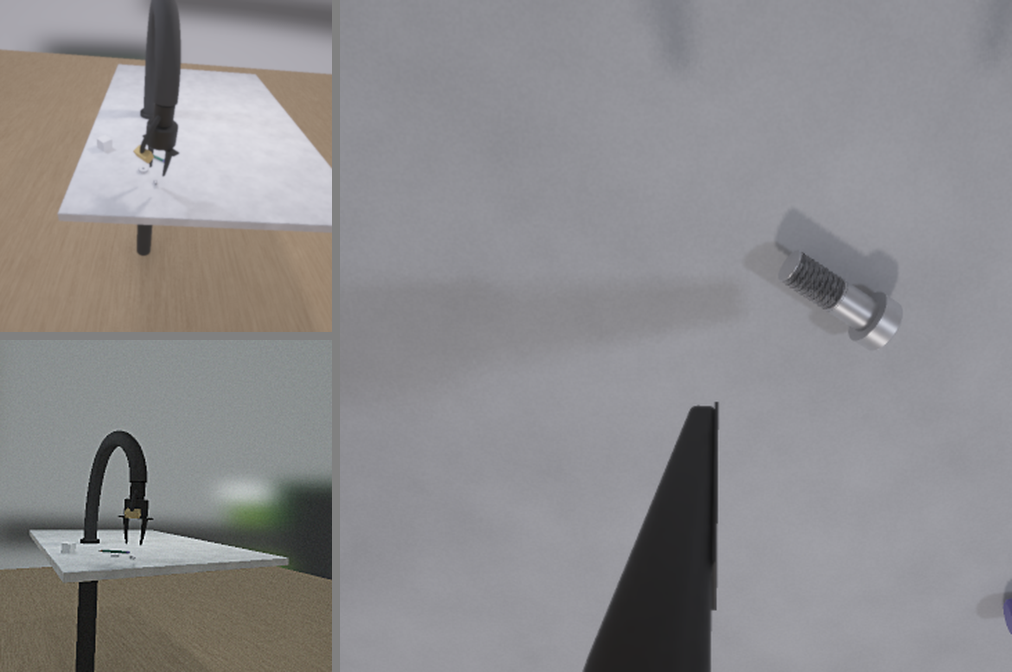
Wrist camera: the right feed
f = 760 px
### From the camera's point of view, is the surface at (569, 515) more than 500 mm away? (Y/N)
N.

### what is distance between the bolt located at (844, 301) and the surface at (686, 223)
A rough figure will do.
38 mm.

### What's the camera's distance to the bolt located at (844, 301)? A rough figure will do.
159 mm.

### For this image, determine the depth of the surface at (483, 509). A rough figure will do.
204 mm.

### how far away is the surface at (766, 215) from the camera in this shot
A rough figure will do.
160 mm.

